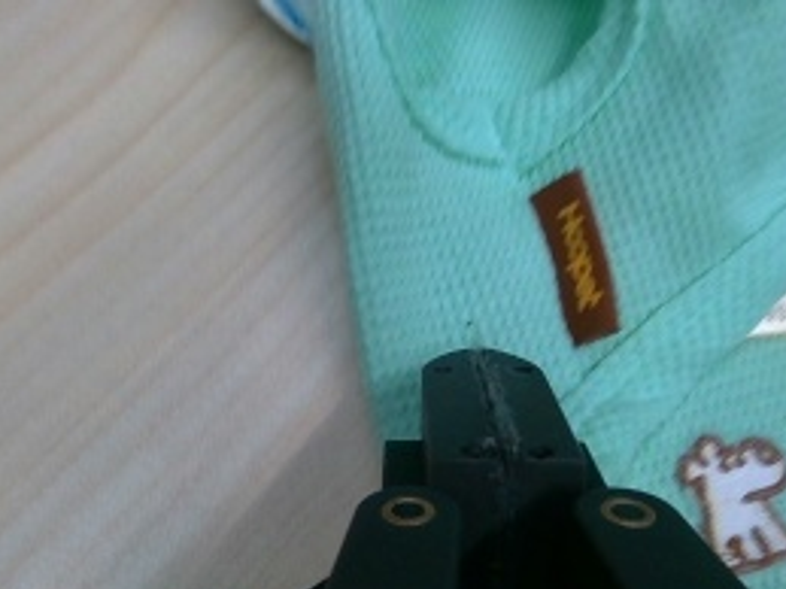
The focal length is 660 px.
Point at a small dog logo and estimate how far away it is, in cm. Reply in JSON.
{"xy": [732, 478], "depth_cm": 12.1}
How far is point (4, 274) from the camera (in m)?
0.123
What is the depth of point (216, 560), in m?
0.110
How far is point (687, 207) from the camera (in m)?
0.128
